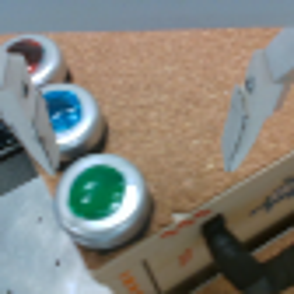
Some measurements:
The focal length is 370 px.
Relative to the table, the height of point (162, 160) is 0 centimetres.
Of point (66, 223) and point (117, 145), point (66, 223) is higher.
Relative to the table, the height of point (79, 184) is 4 centimetres.
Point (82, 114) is 4 centimetres above the table.
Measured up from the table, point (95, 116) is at 3 centimetres.
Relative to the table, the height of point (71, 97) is 4 centimetres.
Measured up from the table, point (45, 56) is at 4 centimetres.
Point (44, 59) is 4 centimetres above the table.
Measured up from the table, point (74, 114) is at 4 centimetres.
